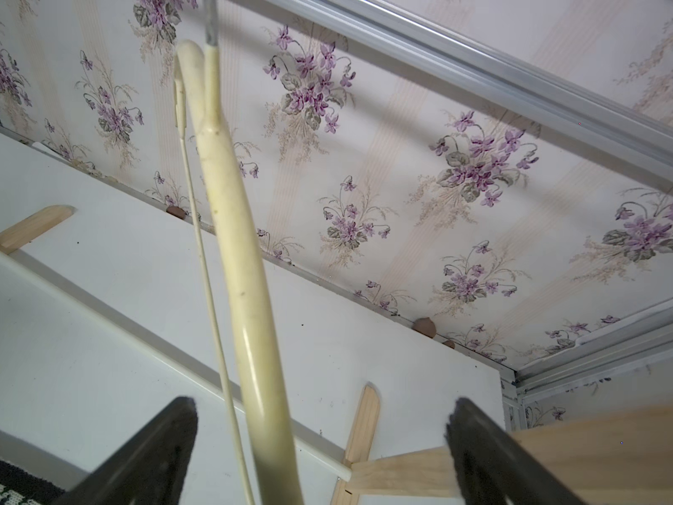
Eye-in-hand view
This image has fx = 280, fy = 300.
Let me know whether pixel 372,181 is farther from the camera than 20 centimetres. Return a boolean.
true

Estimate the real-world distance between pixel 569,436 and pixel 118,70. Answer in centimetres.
about 61.9 centimetres

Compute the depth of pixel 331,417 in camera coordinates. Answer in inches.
about 16.2 inches

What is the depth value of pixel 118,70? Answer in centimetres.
about 40.8 centimetres

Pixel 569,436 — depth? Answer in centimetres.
about 14.3 centimetres

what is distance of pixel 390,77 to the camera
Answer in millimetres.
about 332 millimetres

